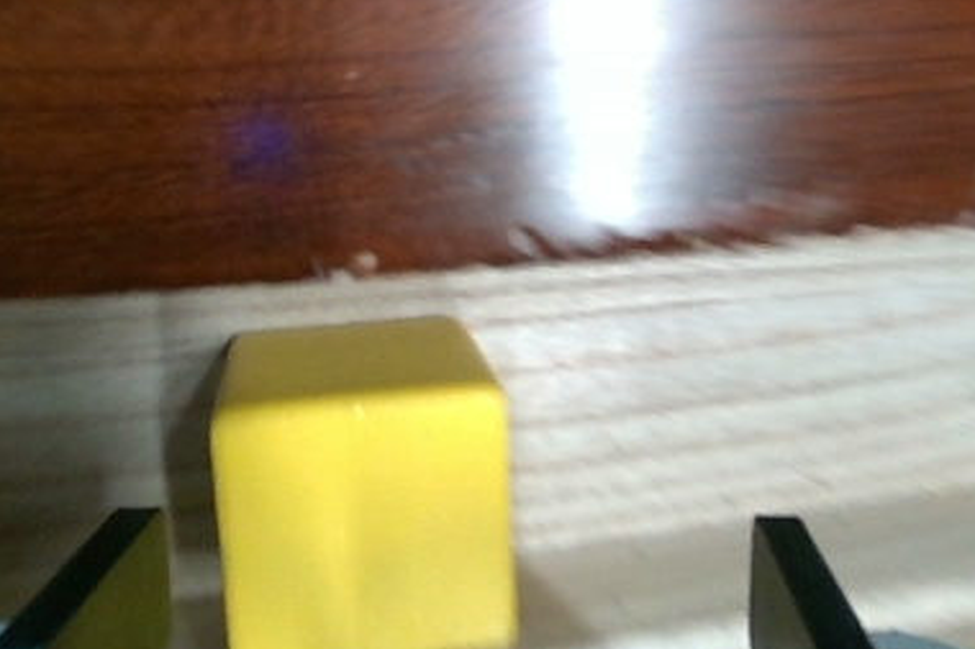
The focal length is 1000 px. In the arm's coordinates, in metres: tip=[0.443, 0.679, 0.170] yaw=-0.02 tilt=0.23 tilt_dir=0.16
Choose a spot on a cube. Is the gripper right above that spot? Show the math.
Cube: pixel (360, 455)
Going straight down, the gripper lands at: (469, 539)
Offset right in the image ≈ -0.018 m
Offset up in the image ≈ 0.016 m
Image right, in the arm's axes = (cos(yaw), sin(yaw)) = (cos(-0.02), sin(-0.02)) = (1.000, -0.020)
Image up, in the arm's axes = (-sin(yaw), cos(yaw)) = (0.020, 1.000)
Move = offset right × image right + offset up × image up = -0.018 × (1.000, -0.020) + 0.016 × (0.020, 1.000) = (-0.018, 0.016) m
New position = tip + move = (0.443, 0.679) + (-0.018, 0.016) = (0.425, 0.695) m
Length of the move = √((-0.018)² + 0.016²) = 0.024 m
Lined up (within 0.02 m)? 0.024 ≥ 0.02, so no
